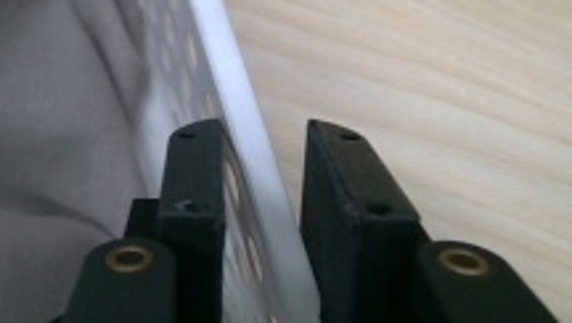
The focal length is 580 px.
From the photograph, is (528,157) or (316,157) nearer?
(316,157)

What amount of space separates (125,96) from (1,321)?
0.074 m

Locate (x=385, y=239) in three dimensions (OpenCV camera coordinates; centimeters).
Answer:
(1.2, 0.9, 7.4)

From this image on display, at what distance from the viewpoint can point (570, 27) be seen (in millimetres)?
205

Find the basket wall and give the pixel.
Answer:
(197, 6)

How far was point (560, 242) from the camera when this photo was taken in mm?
184

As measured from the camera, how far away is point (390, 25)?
0.637 ft

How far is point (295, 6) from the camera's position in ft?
0.622

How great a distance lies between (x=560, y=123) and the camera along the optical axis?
0.195 metres

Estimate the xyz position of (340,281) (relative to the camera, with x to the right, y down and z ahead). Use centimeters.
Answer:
(0.7, 1.6, 7.8)

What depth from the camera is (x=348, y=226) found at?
7.5 cm

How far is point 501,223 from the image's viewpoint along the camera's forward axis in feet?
0.600

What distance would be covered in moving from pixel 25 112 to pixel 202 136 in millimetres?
102

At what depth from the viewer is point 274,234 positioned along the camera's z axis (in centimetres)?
8.5

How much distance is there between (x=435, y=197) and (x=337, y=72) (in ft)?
0.158

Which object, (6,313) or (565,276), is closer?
(6,313)

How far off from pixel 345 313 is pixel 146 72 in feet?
0.392

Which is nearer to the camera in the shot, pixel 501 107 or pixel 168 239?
pixel 168 239
